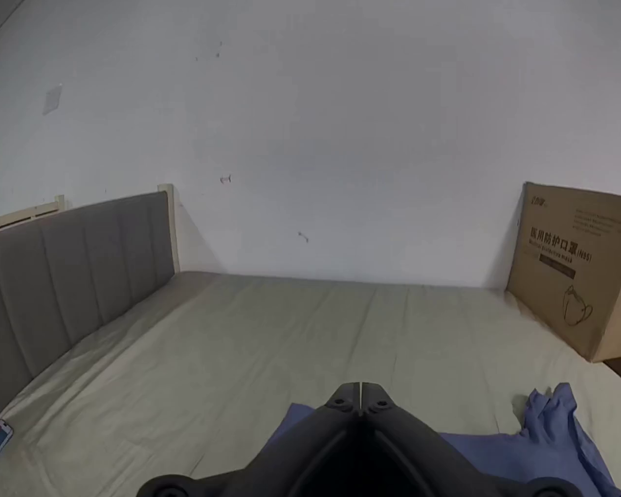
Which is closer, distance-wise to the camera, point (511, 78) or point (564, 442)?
point (564, 442)

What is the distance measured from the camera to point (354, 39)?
35.11 inches

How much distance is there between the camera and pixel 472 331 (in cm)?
69.8

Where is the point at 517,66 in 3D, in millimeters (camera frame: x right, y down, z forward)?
(824, -808, 787)

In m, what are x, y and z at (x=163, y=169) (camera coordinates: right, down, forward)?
(-0.666, -0.352, 1.124)

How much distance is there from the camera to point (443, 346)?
63.9 cm

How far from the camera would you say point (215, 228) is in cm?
115.9

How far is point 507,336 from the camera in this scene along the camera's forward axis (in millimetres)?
655

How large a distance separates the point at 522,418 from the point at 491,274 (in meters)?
0.82

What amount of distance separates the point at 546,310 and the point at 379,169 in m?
0.83

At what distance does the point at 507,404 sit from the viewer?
404mm

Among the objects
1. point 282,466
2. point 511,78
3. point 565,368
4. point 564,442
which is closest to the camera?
point 282,466

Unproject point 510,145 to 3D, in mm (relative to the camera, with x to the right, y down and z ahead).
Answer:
(798, -448, 892)

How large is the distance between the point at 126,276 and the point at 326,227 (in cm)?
76.8

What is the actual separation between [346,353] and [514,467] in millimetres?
444

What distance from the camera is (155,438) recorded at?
365mm

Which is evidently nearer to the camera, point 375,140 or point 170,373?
point 170,373

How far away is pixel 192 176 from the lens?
1.12 metres

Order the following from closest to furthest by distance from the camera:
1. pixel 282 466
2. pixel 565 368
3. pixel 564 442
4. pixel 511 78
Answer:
pixel 282 466, pixel 564 442, pixel 565 368, pixel 511 78

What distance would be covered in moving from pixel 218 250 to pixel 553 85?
1676mm

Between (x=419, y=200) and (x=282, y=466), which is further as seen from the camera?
(x=419, y=200)

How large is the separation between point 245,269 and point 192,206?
1.181 feet

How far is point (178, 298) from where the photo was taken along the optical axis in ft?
3.00
